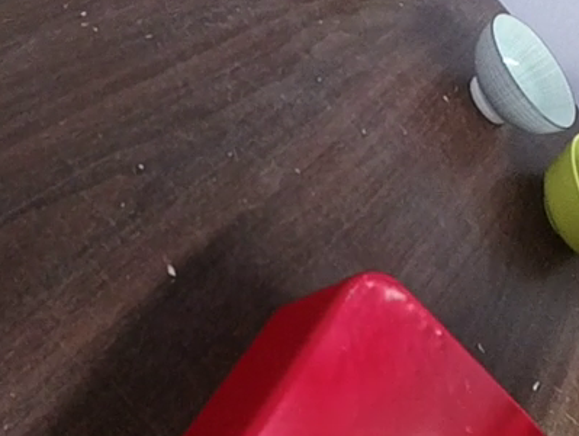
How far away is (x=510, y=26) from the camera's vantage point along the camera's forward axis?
37.2 centimetres

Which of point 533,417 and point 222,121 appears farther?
point 533,417

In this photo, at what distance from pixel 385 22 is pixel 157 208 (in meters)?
0.254

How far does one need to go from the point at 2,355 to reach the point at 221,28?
220 millimetres

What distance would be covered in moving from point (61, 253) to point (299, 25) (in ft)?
0.720

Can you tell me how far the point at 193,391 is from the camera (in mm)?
205

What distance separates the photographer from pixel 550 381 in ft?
1.068

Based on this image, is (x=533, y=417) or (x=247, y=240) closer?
(x=247, y=240)

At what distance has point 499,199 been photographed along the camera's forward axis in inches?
14.27

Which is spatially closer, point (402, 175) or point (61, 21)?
point (61, 21)

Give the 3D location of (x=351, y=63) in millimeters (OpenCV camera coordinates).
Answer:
(44, -109, 332)

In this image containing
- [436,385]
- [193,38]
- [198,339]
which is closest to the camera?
[436,385]

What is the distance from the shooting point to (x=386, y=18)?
0.375 m

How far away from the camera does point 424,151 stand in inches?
13.20

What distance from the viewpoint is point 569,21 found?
52.7 centimetres

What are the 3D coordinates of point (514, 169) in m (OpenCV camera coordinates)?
(0.193, -0.043, 0.390)

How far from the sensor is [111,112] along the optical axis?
231 millimetres

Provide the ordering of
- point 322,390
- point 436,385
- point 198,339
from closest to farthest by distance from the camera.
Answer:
point 322,390 < point 436,385 < point 198,339

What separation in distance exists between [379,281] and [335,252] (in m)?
0.078

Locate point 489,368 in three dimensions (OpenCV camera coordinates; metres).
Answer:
(0.134, 0.099, 0.297)

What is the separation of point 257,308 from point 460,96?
0.266 metres

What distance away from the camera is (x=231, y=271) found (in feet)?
0.768

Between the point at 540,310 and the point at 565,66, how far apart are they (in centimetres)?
38.9
